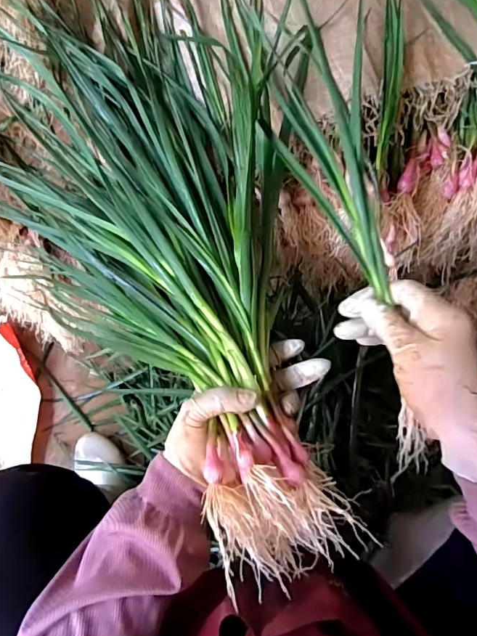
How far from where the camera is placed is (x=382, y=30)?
452mm

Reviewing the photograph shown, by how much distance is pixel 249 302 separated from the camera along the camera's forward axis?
377 mm

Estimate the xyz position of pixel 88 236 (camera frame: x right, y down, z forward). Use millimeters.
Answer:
(-157, -85, 440)

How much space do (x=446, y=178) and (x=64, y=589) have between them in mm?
525

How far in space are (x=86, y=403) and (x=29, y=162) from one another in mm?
465

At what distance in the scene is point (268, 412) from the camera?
0.359 metres

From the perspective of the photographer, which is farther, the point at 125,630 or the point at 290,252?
the point at 290,252

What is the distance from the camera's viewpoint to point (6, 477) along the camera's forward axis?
369 mm

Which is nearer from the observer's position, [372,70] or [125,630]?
[125,630]

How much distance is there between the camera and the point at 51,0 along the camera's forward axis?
435mm

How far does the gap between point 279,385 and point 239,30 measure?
0.381 meters

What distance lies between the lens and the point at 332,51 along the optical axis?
45.3 centimetres

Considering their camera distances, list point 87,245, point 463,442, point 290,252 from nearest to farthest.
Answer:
point 463,442
point 87,245
point 290,252

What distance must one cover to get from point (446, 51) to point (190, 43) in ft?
0.897

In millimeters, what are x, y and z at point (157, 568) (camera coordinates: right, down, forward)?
(-62, 188, 334)

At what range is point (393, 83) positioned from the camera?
44.3 cm

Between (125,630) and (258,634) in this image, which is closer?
(125,630)

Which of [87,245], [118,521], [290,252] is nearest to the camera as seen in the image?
[118,521]

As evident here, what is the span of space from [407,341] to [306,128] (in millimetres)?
192

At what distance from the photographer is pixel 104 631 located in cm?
31.9

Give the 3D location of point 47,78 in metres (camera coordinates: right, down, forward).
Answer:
(-0.214, -0.268, 0.460)

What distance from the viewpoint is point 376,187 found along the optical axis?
1.445 feet

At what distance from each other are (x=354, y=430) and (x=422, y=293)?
0.383 meters
